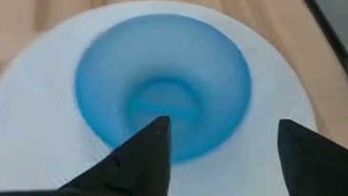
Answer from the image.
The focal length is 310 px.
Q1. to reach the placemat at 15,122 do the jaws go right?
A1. no

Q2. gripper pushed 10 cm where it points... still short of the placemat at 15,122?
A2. yes

